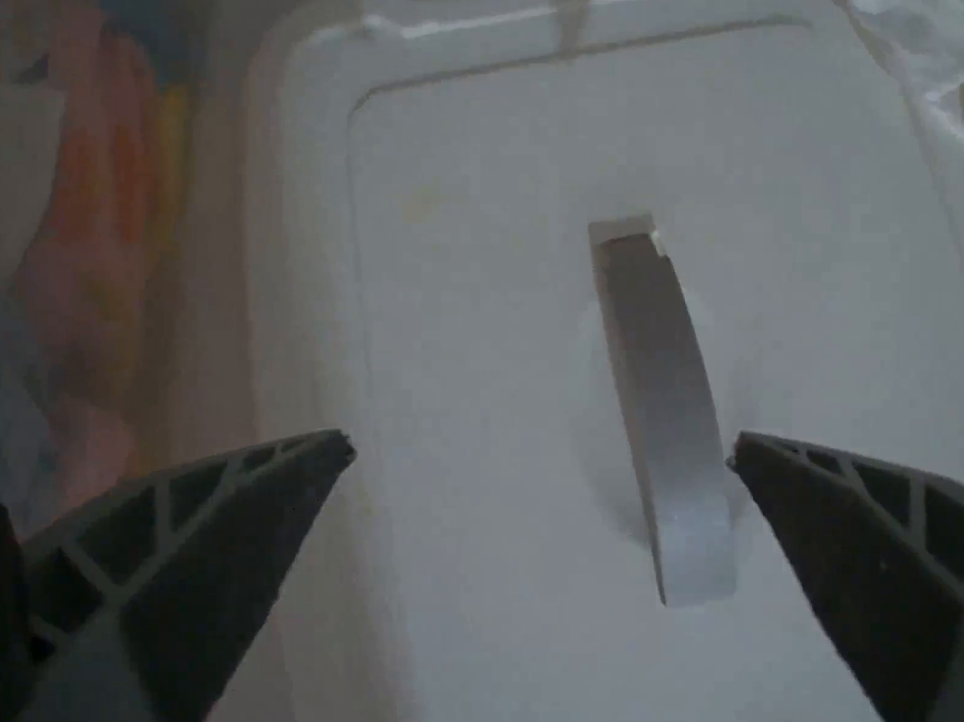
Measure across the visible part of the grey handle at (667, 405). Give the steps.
Physical size: about 14.0 cm
Edge pixels: (626, 218), (710, 601)
Size in pixels = sqrt((710 - 626)^2 + (601 - 218)^2) = 392 px
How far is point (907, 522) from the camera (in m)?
0.072
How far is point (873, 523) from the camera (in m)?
0.072
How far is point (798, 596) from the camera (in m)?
0.196
